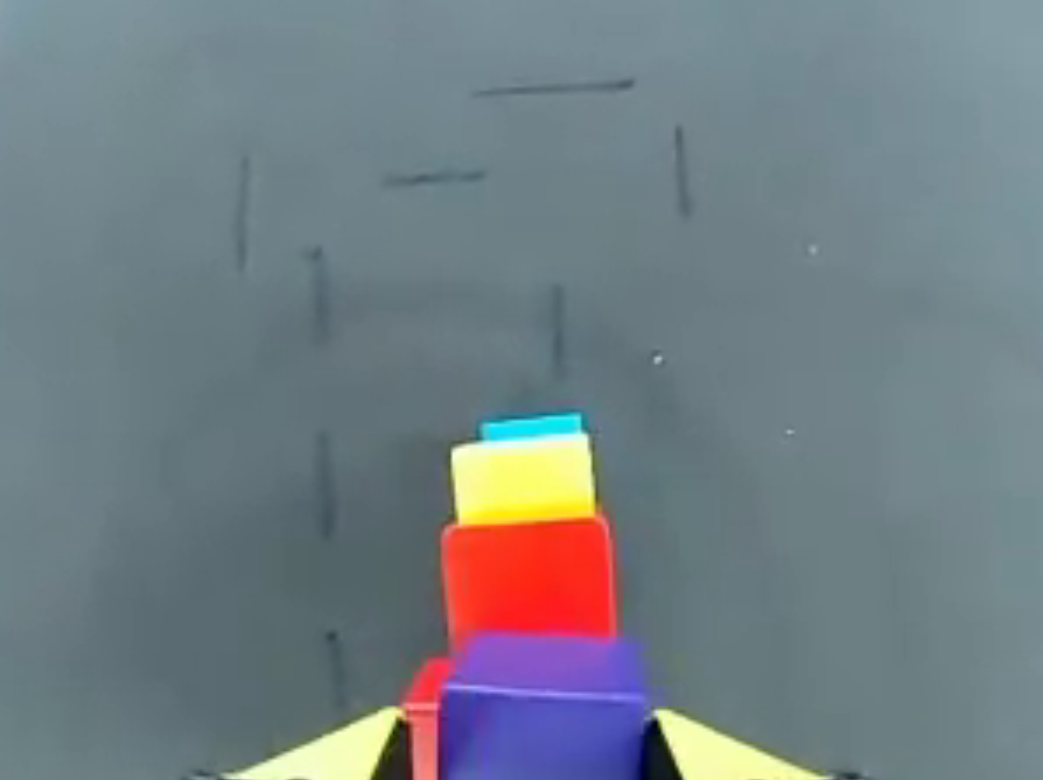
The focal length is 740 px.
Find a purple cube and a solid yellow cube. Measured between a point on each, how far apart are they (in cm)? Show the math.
Purple cube: pixel (540, 743), depth ≈ 9.9 cm
Solid yellow cube: pixel (509, 477), depth ≈ 16.1 cm
Difference in the image plane ≈ 3.6 cm
Depth difference = 16.1 − 9.9 = 6.2 cm
Straight-line distance = √(difference in the image plane² + depth difference²) = √(3.6² + 6.2²) = 7.2 cm
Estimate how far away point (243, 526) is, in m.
0.256
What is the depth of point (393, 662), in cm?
25.4
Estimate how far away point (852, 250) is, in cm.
24.2
